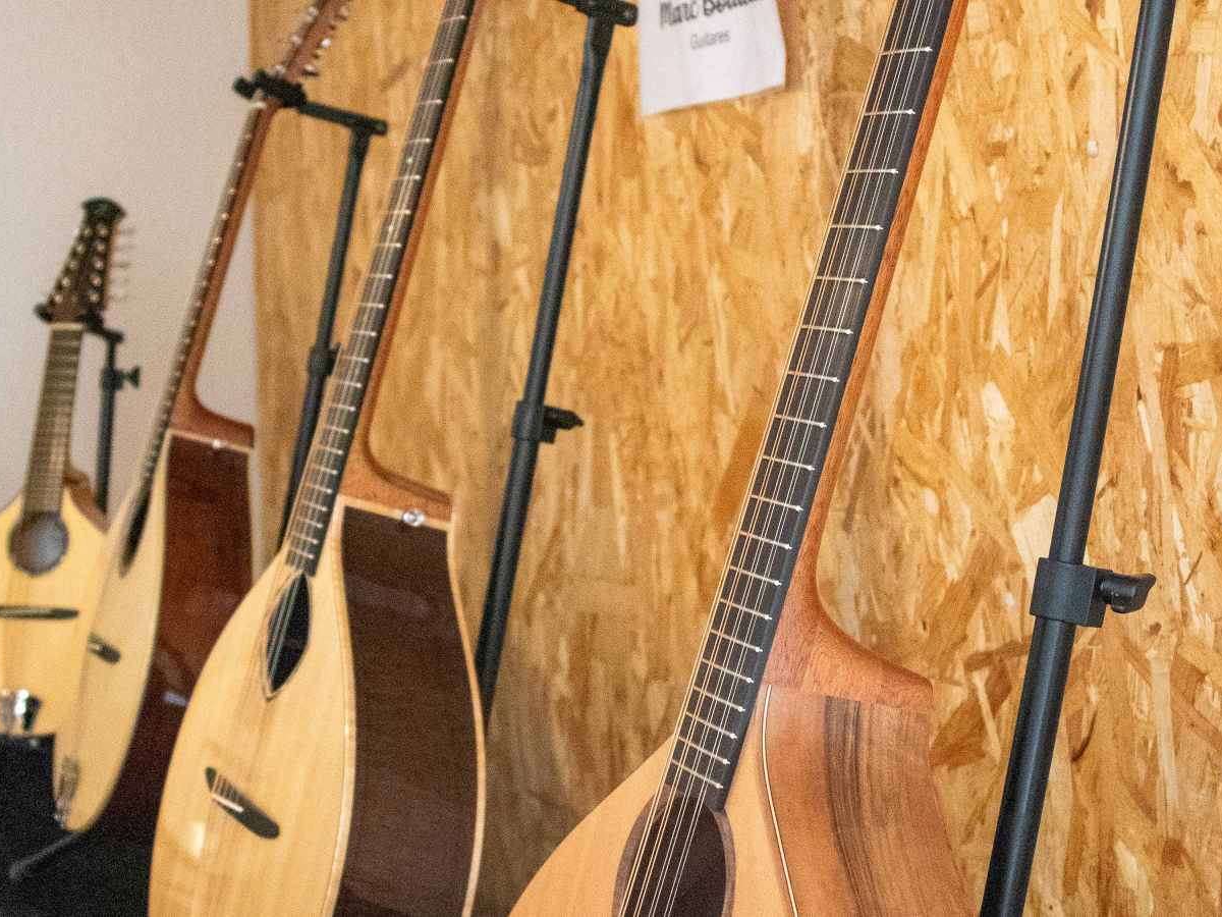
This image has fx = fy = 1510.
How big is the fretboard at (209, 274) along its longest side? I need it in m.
about 0.4 m

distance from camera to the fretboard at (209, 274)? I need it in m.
about 1.6 m

